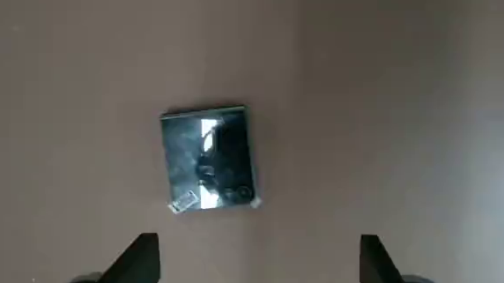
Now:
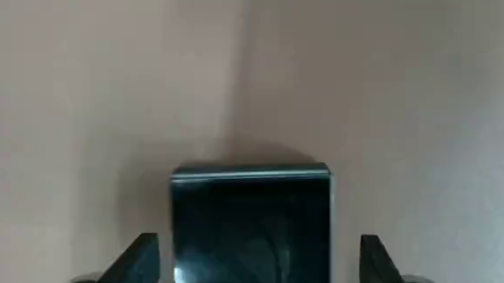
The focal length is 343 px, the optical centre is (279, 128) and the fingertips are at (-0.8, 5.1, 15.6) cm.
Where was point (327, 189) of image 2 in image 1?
[243, 116]
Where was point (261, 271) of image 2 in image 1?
[214, 165]
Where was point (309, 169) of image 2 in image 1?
[234, 106]
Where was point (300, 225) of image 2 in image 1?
[232, 138]
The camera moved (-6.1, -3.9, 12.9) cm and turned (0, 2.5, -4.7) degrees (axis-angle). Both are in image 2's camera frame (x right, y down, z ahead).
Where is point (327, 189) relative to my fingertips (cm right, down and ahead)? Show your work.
In image 1: (243, 116)
Lens distortion: small
With the camera's turn undone = (243, 116) rotated by (0, -2.5, 4.7) degrees = (229, 112)
Disparity in x = 229 − 327 = -98 px
Pixels from centre = 229 − 279 = -50 px
Depth = (focal length × move right − pixels from centre × move ahead) / disparity = (343 × (-6.1) − (-50) × 12.9) / (-98) = (-2092.3 − (-645)) / (-98) = -1447.3 / (-98) = 14.8 cm
Right of the camera = (x − centre x) × depth / focal length = (327 − 279) × 14.8 / 343 = 2.1 cm
Down from the camera = (y − centre y) × depth / focal length = (189 − 128) × 14.8 / 343 = 2.6 cm
From the fingertips = (right, down, depth) − fingertips = (2.1, 2.6, 14.8) − (-0.8, 5.1, 15.6) = (2.9, -2.5, -0.8) cm
Would closing now pinch that exact spot? no
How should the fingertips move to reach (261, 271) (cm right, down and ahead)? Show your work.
In image 1: (214, 165)
Lens distortion: small
With the camera's turn undone = (214, 165) rotated by (0, -2.5, 4.7) degrees = (196, 159)
Disparity in y = 159 − 271 = -112 px
Pixels from centre = 159 − 128 = 31 px
Depth = (focal length × move down − pixels from centre × move ahead) / disparity = (343 × (-3.9) − 31 × 12.9) / (-112) = (-1337.7 − 399.9) / (-112) = -1737.6 / (-112) = 15.5 cm
Right of the camera = (x − centre x) × depth / focal length = (261 − 279) × 15.5 / 343 = -0.8 cm
Down from the camera = (y − centre y) × depth / focal length = (271 − 128) × 15.5 / 343 = 6.5 cm
From the fingertips = (right, down, depth) − fingertips = (-0.8, 6.5, 15.5) − (-0.8, 5.1, 15.6) = (0.0, 1.4, -0.1) cm
Would closing now pinch that exact spot? maybe
